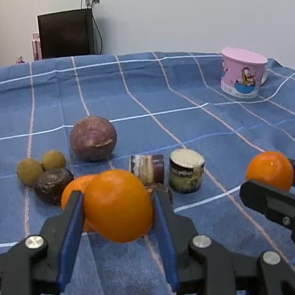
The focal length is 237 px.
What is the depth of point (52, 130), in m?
0.32
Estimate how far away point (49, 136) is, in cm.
30.5
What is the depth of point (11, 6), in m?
2.66
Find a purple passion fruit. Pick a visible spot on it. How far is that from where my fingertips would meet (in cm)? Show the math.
Where the fingertips would meet: at (118, 198), depth ≈ 13.1 cm
Purple passion fruit: at (93, 137), depth ≈ 23.3 cm
Forward = object depth - fingertip depth = 23.3 - 13.1 = 10.2 cm
Right of the fingertips ≈ -2.4 cm
Down from the fingertips ≈ -3.4 cm
Distance = √(forward² + right² + down²) = √(10.2² + (-2.4)² + (-3.4)²) = 11.0 cm
